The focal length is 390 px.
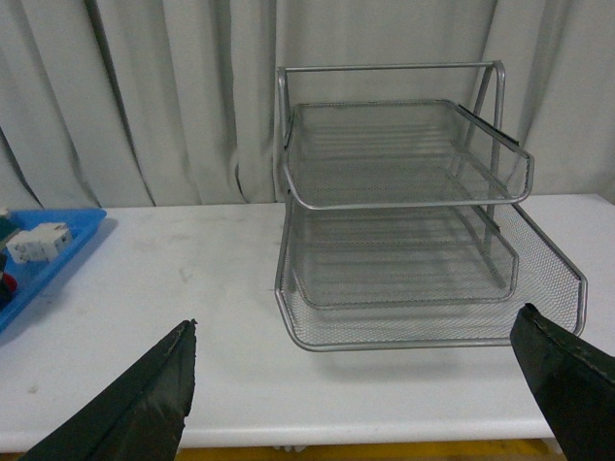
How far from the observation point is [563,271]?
0.336 m

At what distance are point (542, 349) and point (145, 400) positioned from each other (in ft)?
0.276

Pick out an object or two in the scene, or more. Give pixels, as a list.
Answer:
- rack (404,202)

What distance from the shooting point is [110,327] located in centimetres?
47.7

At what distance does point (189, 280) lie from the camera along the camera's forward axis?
0.554 metres

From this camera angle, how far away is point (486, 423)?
0.355m

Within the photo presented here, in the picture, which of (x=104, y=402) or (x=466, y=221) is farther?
(x=466, y=221)

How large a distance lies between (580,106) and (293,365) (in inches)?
25.05

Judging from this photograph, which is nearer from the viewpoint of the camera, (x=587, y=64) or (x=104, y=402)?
(x=104, y=402)

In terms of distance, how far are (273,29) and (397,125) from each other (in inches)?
10.22

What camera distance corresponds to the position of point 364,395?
1.263 feet

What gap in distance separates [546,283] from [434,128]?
40.3 centimetres

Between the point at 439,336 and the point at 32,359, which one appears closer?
the point at 439,336

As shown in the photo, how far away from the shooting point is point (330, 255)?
1.970ft

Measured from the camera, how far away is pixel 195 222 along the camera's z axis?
27.37 inches

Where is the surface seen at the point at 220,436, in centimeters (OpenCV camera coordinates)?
(-8.1, 19.2, 35.5)

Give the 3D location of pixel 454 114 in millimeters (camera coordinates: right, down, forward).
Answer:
(250, -199, 659)

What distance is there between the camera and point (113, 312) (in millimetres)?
501
